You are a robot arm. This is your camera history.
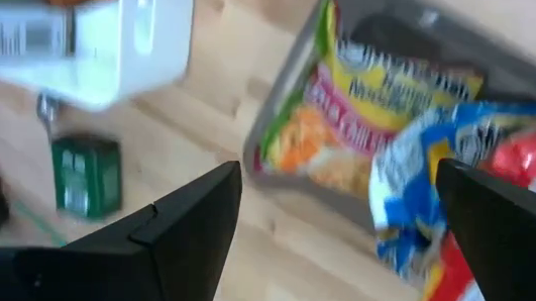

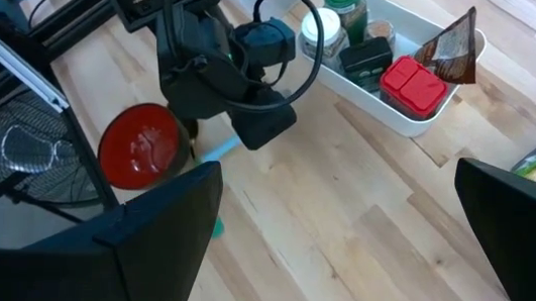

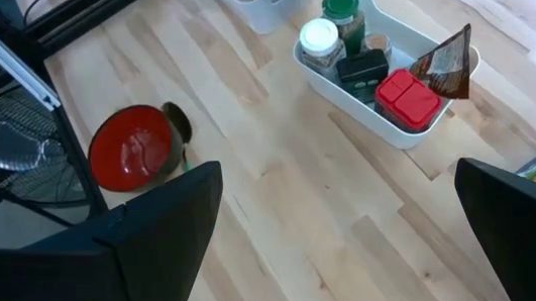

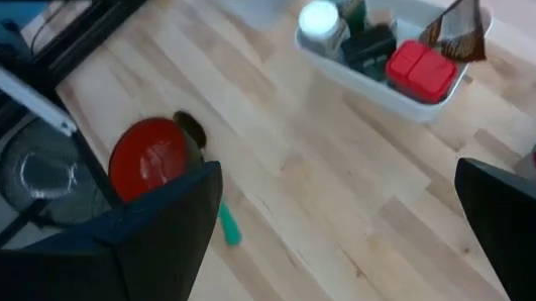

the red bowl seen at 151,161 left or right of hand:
left
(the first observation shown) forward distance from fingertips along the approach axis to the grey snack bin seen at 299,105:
3.1 in
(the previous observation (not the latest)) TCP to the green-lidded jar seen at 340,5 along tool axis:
12.4 in
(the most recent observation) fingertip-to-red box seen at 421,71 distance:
10.1 in
